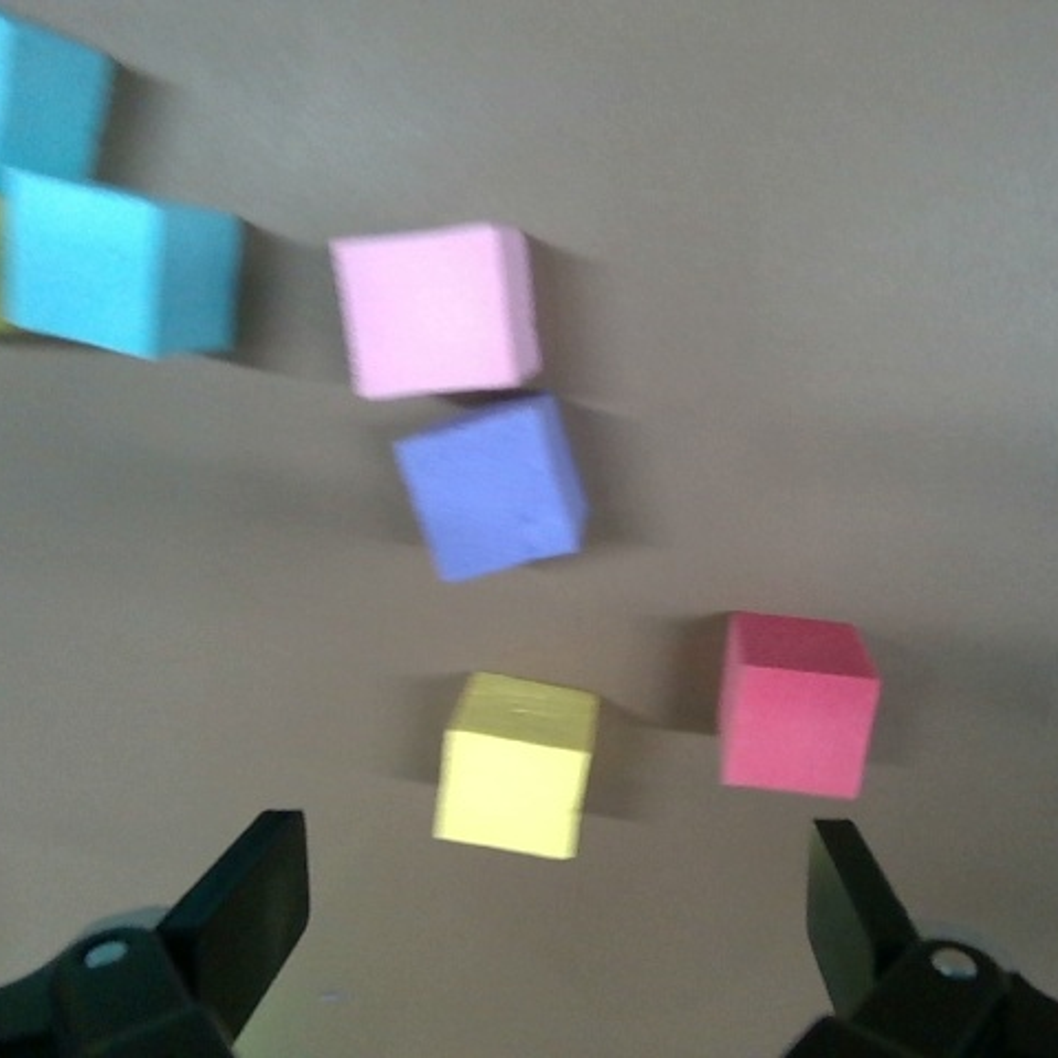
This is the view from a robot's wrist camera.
<question>Planning a pinch grasp on the yellow block at <521, 737>: how wide is it, in metres? Use a full sentence.</question>
<answer>The physical width of the yellow block at <521, 737> comes out to 0.064 m.</answer>
<question>Measure how far the yellow block at <521, 737> and the pink block at <437, 303> are from each other. Give it in metres. Use a full sentence.</question>
<answer>The vector from the yellow block at <521, 737> to the pink block at <437, 303> has a length of 0.191 m.</answer>
<question>Can you tell how far the pink block at <437, 303> is from the camera, in metres? Use a full sentence.</question>
<answer>From where the picture was taken, the pink block at <437, 303> is about 0.326 m away.</answer>
